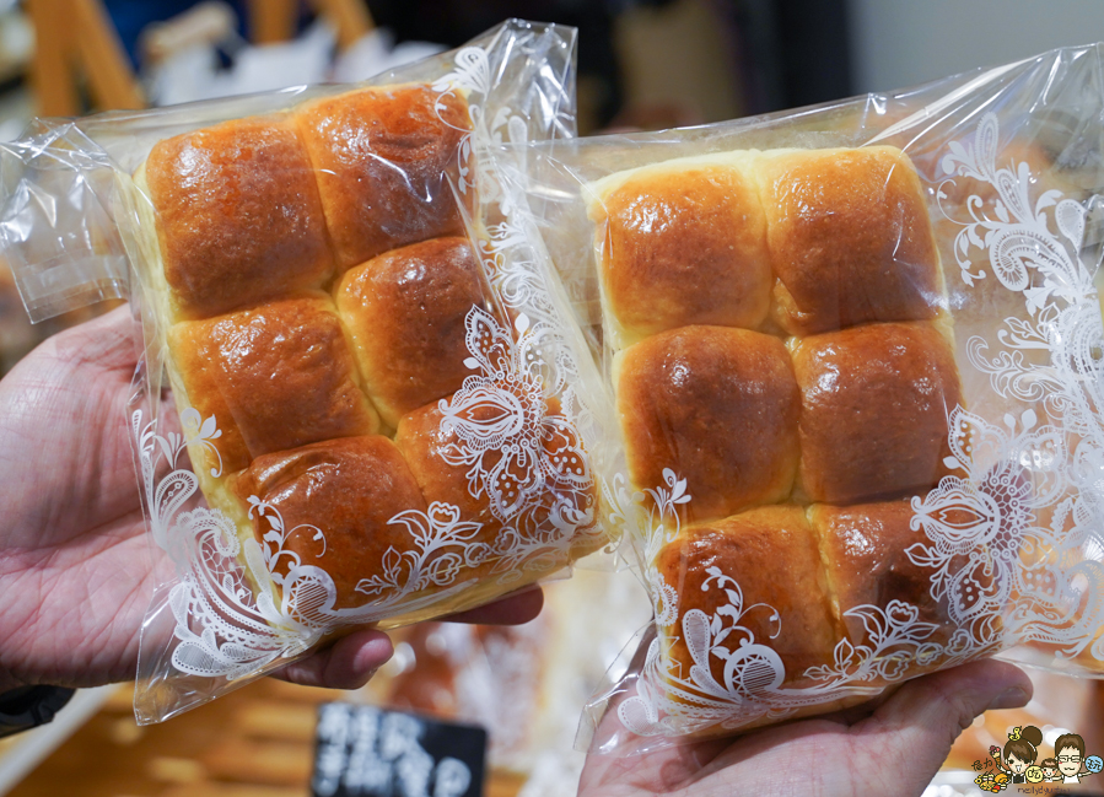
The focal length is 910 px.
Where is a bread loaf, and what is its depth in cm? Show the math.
Pixel: (781, 416)
Edges: (761, 151), (796, 711)
Size in pixels = √((796 - 761)² + (711 - 151)²) = 561 px
Real size ≈ 17.5 cm
Distance = focal length × real size / size in pixels = 910 × 17.5 / 561 = 28.4 cm
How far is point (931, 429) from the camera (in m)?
0.277
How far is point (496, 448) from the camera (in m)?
0.291
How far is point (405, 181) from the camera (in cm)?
29.6
